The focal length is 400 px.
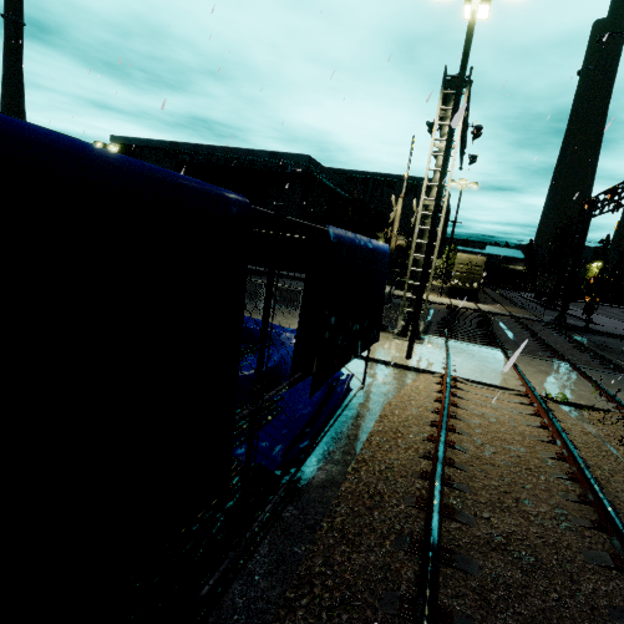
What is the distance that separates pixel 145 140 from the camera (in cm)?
4193

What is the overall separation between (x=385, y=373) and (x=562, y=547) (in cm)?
630

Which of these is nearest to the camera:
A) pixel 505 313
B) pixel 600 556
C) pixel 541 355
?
pixel 600 556

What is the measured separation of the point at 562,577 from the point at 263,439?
12.8ft

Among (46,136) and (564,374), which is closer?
(46,136)

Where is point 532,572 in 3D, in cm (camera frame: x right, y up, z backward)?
(218, -258, -371)

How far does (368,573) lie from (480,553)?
126cm

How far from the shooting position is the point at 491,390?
387 inches

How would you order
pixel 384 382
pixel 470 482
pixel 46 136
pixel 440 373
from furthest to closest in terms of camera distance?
pixel 440 373 → pixel 384 382 → pixel 470 482 → pixel 46 136

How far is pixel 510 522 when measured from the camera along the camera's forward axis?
444 cm

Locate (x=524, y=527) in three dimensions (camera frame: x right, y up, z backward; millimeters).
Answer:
(2481, -2507, -4376)

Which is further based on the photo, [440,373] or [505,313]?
[505,313]

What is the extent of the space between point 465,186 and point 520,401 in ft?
94.1

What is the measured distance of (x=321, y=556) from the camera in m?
3.79

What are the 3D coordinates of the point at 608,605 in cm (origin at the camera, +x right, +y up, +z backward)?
(272, -270, -337)

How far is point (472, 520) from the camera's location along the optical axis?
440 cm

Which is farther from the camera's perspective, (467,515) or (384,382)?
(384,382)

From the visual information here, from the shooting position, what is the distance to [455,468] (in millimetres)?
5495

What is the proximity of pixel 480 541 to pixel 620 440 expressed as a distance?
16.4 ft

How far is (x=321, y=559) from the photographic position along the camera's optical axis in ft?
12.3

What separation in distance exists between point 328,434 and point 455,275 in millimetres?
32177

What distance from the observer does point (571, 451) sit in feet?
20.4

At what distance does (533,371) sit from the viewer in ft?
39.3
